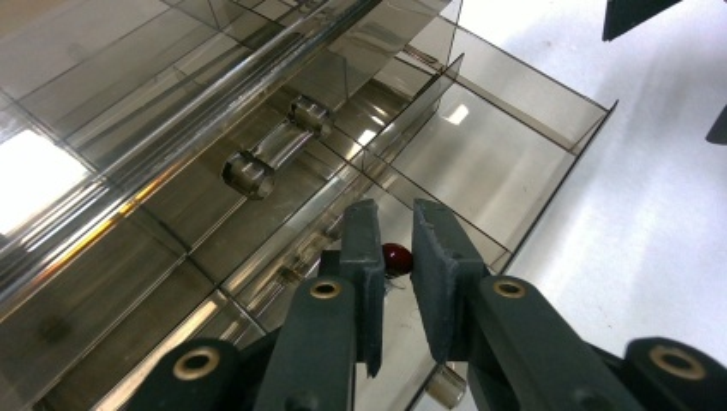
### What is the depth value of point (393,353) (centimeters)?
Point (393,353) lies at roughly 15.7 cm from the camera.

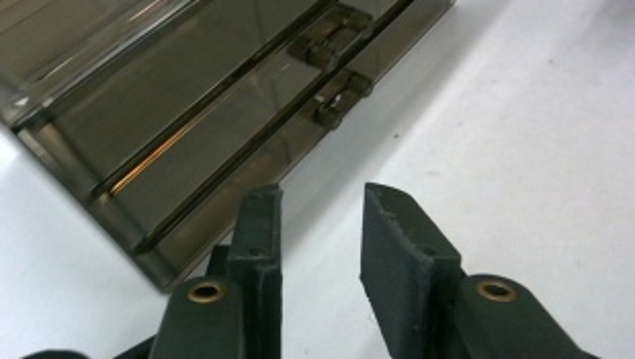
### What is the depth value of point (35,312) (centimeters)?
Point (35,312) lies at roughly 18.0 cm from the camera.

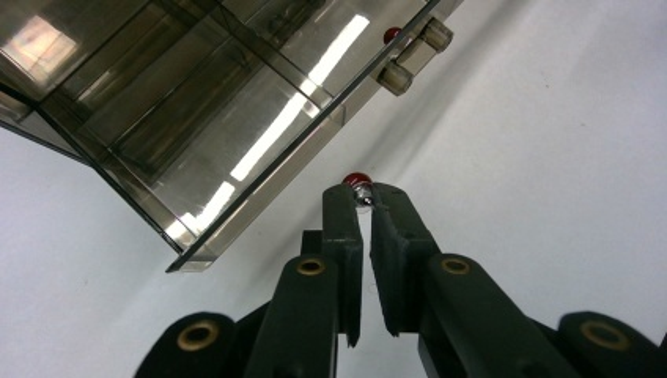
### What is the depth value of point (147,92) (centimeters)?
Point (147,92) lies at roughly 13.7 cm from the camera.

